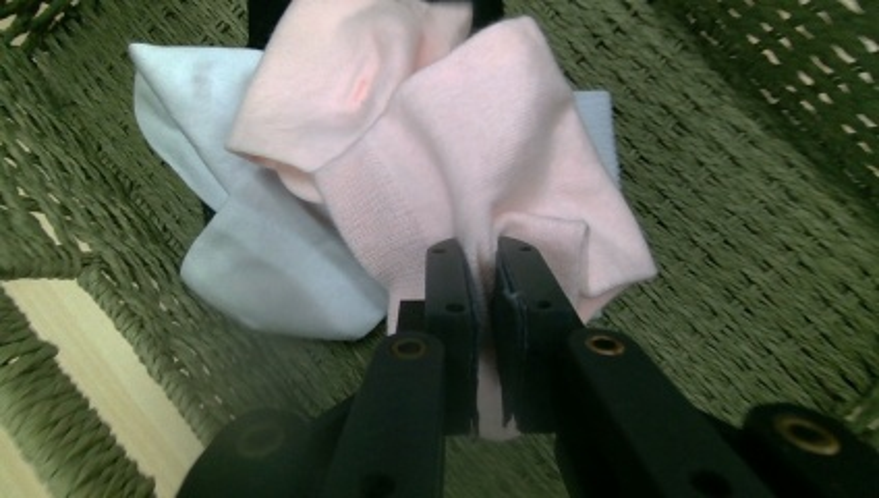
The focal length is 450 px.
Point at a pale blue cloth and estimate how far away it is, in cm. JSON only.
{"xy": [258, 270], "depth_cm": 19.1}
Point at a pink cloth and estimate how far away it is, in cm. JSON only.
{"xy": [467, 156], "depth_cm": 11.6}
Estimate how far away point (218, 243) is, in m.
0.19
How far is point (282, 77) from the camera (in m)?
0.16
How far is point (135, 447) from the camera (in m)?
0.22
